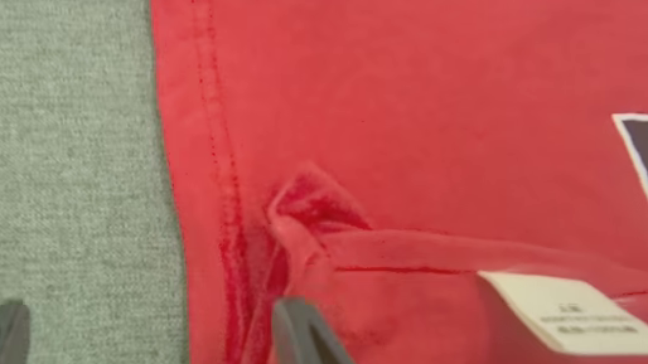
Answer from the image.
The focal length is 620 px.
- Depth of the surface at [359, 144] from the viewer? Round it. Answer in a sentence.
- Measured from the camera, the surface at [359, 144] is 18 centimetres away.
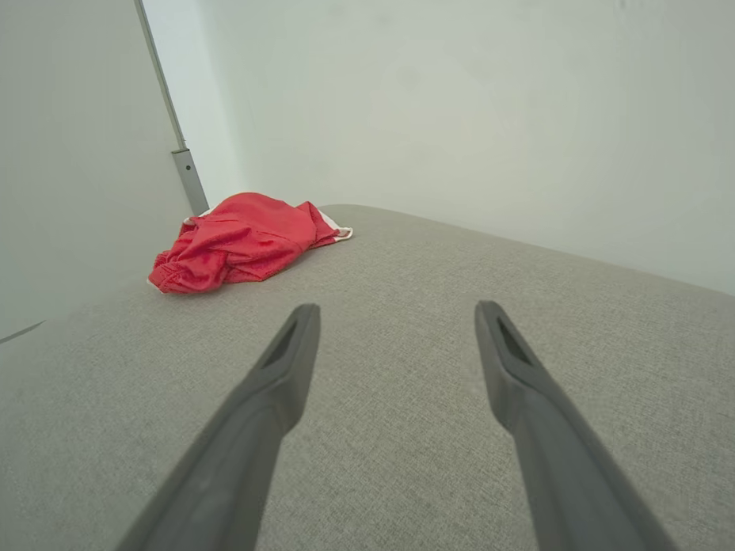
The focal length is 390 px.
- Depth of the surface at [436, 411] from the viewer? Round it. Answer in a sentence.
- Measured from the camera, the surface at [436, 411] is 23 centimetres away.
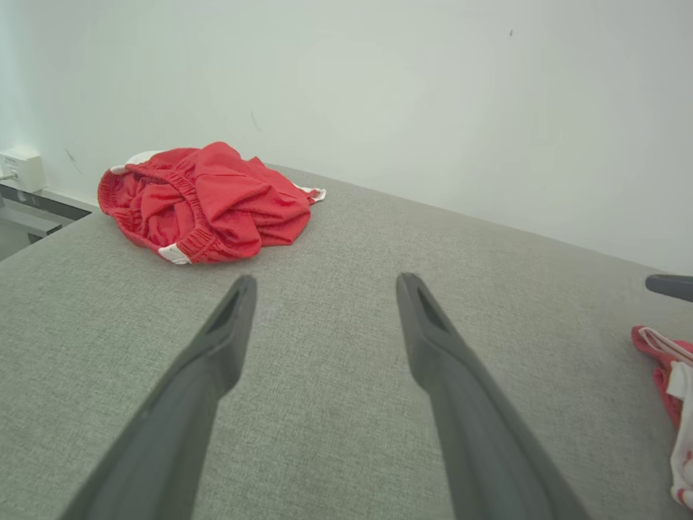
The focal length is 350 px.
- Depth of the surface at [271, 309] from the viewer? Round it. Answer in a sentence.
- Measured from the camera, the surface at [271, 309] is 25 centimetres away.
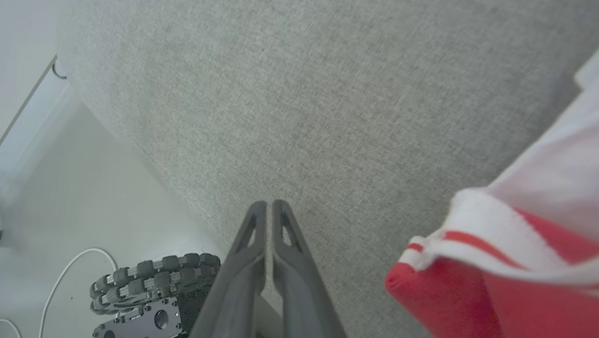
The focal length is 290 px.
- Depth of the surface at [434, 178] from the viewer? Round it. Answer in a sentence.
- Measured from the camera, the surface at [434, 178] is 12 centimetres away.
